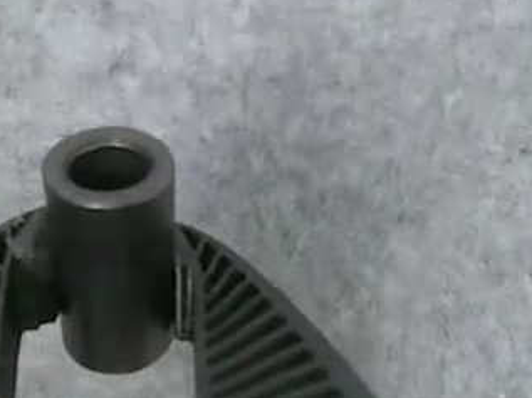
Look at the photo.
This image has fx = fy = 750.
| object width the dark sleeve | 2.5 centimetres. |
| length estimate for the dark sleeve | 4.1 centimetres. |
